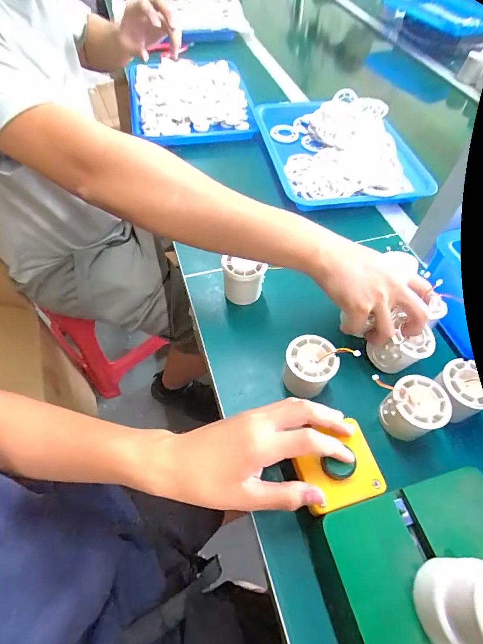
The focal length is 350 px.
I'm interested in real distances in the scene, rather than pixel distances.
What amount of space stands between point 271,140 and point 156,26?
0.29 metres

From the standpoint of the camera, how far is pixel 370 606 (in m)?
0.27

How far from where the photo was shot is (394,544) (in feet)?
0.94

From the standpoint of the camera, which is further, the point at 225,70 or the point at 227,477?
the point at 225,70

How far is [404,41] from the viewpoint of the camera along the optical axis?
1102 millimetres

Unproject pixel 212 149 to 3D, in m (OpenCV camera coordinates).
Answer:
(-0.059, -0.348, 0.706)

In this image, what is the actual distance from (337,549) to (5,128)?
494 mm

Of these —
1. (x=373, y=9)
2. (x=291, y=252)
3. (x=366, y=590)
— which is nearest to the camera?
(x=366, y=590)

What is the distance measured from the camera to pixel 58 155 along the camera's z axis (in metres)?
0.35

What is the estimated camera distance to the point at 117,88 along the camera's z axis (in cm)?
140.8

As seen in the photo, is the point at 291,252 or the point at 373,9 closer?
the point at 291,252

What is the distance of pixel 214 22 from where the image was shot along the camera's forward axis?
3.691 feet

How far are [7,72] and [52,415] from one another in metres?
0.33

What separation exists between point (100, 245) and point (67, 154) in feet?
1.45

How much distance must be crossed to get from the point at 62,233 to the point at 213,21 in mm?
963

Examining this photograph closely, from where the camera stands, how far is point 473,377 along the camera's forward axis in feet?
1.23

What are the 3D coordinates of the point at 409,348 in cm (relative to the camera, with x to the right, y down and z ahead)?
(18.4, 2.9, 38.3)

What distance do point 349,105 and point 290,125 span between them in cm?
12.9

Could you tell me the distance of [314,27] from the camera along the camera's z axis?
217.1 centimetres

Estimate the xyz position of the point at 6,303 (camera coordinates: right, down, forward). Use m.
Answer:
(-0.555, -0.043, 0.825)

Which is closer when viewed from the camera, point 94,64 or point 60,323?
point 94,64

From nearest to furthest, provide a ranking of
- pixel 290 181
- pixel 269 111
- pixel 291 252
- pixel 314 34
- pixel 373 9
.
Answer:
pixel 291 252 → pixel 290 181 → pixel 269 111 → pixel 373 9 → pixel 314 34

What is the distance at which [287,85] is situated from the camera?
1110 mm
